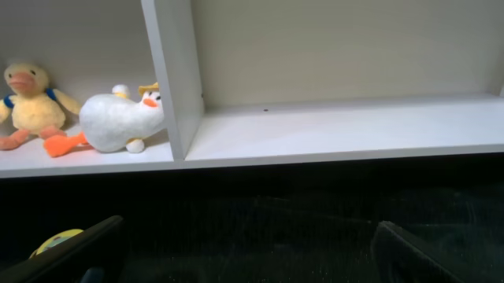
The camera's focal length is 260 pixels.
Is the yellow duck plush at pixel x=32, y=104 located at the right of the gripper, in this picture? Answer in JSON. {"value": false}
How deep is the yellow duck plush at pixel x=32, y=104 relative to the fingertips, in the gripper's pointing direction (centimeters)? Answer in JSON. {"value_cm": 28.2}
